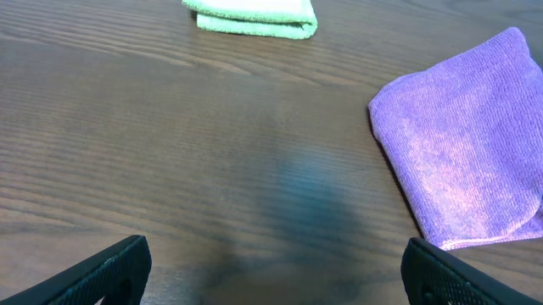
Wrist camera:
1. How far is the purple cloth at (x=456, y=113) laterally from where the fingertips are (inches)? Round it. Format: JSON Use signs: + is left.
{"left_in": -7}
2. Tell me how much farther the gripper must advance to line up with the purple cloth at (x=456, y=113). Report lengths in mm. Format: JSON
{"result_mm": 170}
